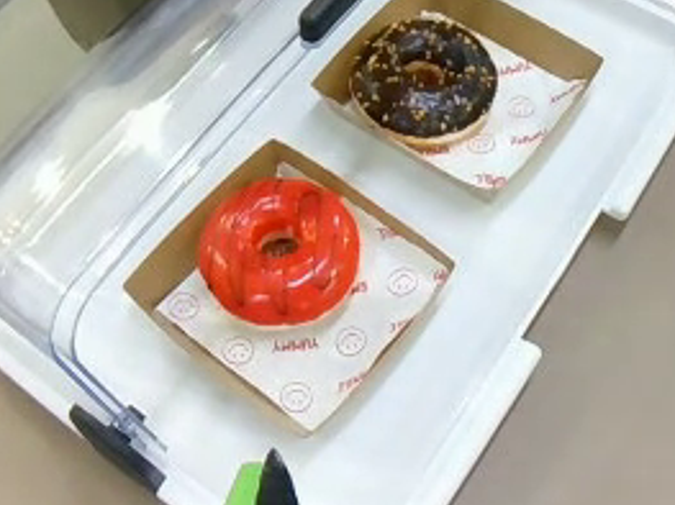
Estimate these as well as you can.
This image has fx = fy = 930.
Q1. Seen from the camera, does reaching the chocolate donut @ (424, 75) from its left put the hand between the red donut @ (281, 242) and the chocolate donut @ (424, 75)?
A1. yes

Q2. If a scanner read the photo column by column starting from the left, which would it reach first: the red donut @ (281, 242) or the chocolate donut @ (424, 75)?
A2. the red donut

